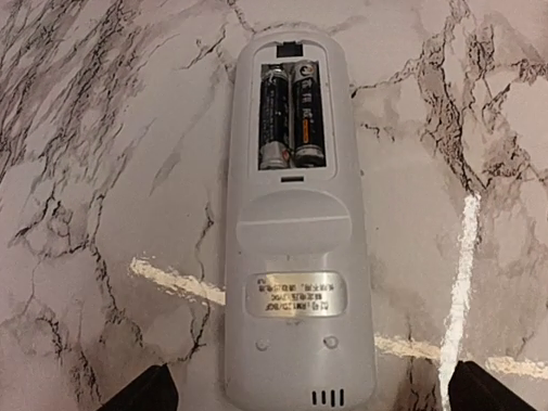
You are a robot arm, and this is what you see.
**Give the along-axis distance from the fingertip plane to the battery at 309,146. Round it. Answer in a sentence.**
The along-axis distance from the fingertips to the battery at 309,146 works out to 5 cm.

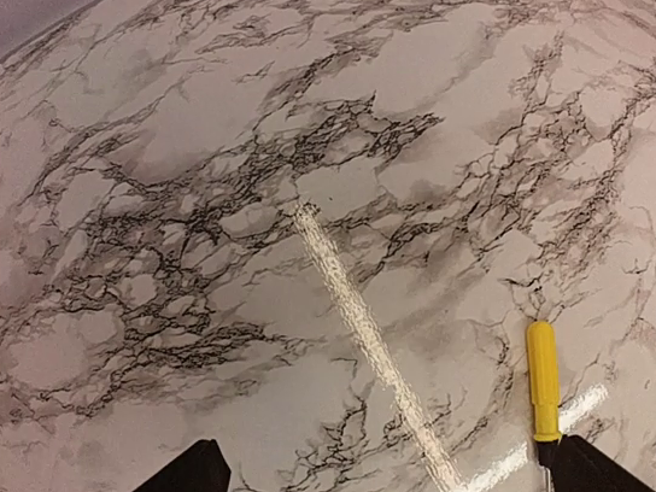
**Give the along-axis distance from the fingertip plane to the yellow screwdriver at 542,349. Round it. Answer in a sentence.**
The along-axis distance from the fingertips to the yellow screwdriver at 542,349 works out to 14 cm.

